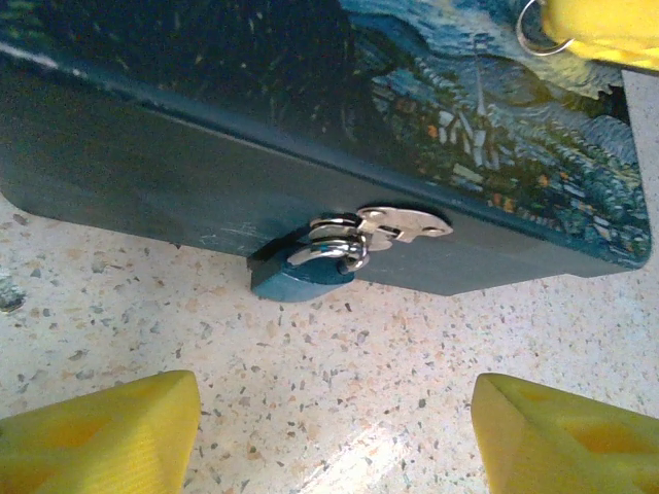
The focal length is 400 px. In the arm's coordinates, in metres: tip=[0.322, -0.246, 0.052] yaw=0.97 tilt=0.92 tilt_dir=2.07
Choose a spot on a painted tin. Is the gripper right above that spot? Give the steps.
Painted tin: pixel (154, 164)
Where the gripper would land: (269, 388)
Gap right in the picture ~ -0.047 m
Gap up in the picture ~ 0.040 m
Picture right, in the arm's axes = (cos(yaw), sin(yaw)) = (cos(0.97), sin(0.97)) = (0.565, 0.825)
Picture up, in the arm's axes = (-sin(yaw), cos(yaw)) = (-0.825, 0.565)
Move = gap right * picture right + gap up * picture up = -0.047 * (0.565, 0.825) + 0.040 * (-0.825, 0.565) = (-0.060, -0.016) m
Target = tip + move = (0.322, -0.246) + (-0.060, -0.016) = (0.262, -0.262) m
Distance to move = sqrt((-0.060)**2 + (-0.016)**2) = 0.062 m
Lined up (within 0.02 m)? 0.062 >= 0.02, so no
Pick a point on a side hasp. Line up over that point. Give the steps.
Side hasp: pixel (406, 221)
Where the gripper would land: (269, 388)
Gap right in the picture ~ 0.003 m
Gap up in the picture ~ 0.035 m
Picture right, in the arm's axes = (cos(yaw), sin(yaw)) = (cos(0.97), sin(0.97)) = (0.565, 0.825)
Picture up, in the arm's axes = (-sin(yaw), cos(yaw)) = (-0.825, 0.565)
Move = gap right * picture right + gap up * picture up = 0.003 * (0.565, 0.825) + 0.035 * (-0.825, 0.565) = (-0.027, 0.022) m
Target = tip + move = (0.322, -0.246) + (-0.027, 0.022) = (0.295, -0.224) m
Distance to move = sqrt((-0.027)**2 + 0.022**2) = 0.035 m
Lined up to begin with (within 0.02 m)? 0.035 >= 0.02, so no
